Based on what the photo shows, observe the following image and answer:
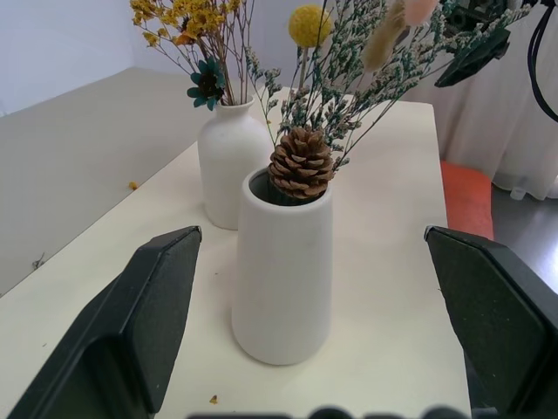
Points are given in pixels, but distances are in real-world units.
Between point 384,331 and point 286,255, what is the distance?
0.416ft

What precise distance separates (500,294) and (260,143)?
12.38 inches

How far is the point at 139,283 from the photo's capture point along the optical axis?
68 millimetres

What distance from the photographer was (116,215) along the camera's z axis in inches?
16.57

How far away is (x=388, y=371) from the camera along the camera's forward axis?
262 mm

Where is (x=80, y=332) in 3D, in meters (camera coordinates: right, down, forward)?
(-0.035, 0.021, 0.060)

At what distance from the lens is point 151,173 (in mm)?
500

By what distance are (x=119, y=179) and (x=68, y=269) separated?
0.564ft

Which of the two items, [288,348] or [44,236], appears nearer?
[288,348]

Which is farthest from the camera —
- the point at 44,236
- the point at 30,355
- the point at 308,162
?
the point at 44,236

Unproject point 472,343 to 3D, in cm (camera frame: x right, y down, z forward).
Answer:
(4.5, 3.1, 8.0)

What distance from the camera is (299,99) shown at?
0.720 feet

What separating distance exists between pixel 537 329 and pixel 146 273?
75 mm

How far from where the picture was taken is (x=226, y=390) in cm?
25.1

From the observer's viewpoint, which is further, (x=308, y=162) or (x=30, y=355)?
(x=30, y=355)

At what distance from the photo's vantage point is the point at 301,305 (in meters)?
0.250

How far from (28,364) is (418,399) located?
11.88 inches

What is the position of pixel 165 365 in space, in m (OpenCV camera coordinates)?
(-0.024, 0.033, 0.073)

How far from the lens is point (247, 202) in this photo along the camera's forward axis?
21.5 centimetres

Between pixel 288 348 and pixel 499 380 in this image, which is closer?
pixel 499 380

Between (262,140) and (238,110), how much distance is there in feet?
0.138

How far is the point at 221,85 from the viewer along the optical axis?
12.27 inches

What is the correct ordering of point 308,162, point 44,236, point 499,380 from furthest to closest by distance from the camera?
point 44,236, point 308,162, point 499,380
